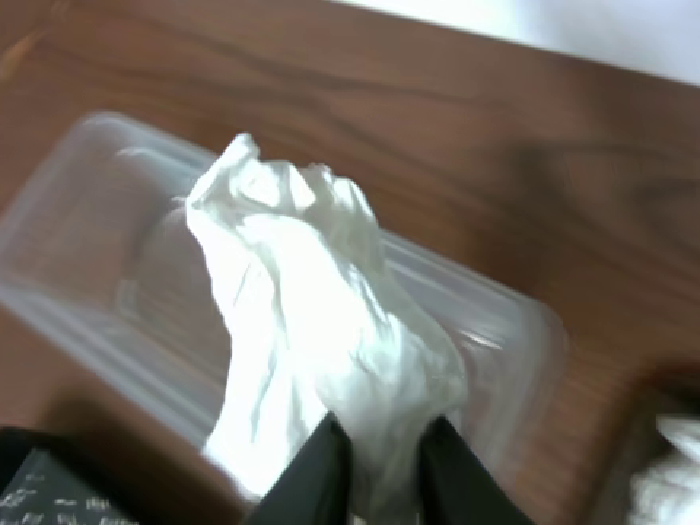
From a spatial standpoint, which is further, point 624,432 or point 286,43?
point 286,43

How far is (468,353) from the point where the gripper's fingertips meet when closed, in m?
0.22

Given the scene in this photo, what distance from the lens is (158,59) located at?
1.530ft

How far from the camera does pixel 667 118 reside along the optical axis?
322 mm

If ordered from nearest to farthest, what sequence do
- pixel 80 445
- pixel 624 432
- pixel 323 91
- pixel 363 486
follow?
pixel 363 486, pixel 624 432, pixel 80 445, pixel 323 91

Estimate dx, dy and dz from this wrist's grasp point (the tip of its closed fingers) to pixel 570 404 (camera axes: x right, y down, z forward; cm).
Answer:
(13.0, 5.3, 18.5)

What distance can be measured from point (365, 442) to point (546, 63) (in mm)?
369

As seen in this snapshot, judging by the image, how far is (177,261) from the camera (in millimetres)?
380

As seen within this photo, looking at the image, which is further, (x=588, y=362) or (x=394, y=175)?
(x=394, y=175)

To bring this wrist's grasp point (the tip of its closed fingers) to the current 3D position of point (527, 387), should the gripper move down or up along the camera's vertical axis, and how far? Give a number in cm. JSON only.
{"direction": "down", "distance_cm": 4.4}

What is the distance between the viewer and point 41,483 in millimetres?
342

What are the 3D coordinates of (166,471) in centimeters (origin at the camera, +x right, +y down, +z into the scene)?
(-12.4, 14.2, 32.7)

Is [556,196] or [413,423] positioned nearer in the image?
[413,423]

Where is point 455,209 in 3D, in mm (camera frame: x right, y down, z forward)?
(77, -39, 341)

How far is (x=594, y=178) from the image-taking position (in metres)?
0.32

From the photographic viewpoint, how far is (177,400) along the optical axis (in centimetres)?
34.2

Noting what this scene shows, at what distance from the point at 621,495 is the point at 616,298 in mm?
116

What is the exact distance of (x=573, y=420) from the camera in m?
0.28

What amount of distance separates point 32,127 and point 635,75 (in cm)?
53.5

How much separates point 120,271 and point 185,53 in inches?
8.71

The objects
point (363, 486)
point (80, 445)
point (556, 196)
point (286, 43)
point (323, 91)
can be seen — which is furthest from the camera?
point (286, 43)

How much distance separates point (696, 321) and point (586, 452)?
106 mm

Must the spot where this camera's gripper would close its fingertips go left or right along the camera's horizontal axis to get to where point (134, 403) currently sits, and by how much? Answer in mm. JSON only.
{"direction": "left", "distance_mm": 159}

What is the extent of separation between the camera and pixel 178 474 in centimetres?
32.5

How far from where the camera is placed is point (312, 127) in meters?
0.40

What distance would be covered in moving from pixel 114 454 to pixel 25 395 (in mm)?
94

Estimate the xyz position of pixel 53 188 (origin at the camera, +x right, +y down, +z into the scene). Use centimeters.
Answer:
(-26.4, -6.6, 43.8)
